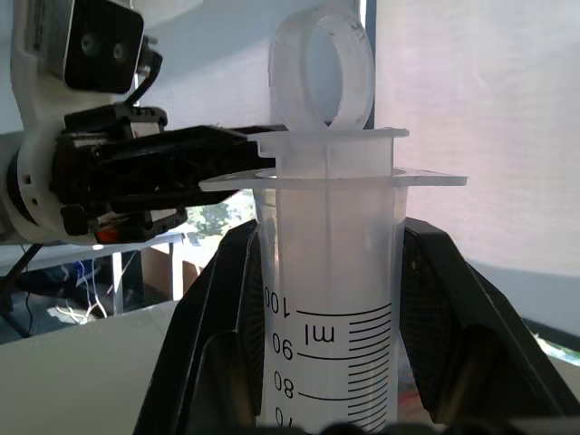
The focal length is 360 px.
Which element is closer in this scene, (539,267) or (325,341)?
(325,341)

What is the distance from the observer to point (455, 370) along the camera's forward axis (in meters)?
0.063

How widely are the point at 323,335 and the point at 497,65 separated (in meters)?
0.747

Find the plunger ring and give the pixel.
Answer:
(325, 68)

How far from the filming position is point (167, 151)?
12.3 cm

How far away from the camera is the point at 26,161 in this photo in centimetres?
14.9

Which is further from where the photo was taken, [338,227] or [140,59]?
[140,59]

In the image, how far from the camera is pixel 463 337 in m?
0.060

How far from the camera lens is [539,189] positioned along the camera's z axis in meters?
0.629

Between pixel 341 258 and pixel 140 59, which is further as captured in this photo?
pixel 140 59

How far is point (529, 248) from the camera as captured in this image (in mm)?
673

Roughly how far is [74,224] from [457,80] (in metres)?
0.771

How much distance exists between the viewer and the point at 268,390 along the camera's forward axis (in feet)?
0.301

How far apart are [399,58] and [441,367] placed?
878 millimetres

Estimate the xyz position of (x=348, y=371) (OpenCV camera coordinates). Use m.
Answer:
(0.015, 0.036, 0.084)

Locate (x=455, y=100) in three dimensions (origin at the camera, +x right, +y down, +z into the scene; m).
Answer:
(0.348, -0.240, 0.726)

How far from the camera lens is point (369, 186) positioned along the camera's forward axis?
7.7 cm
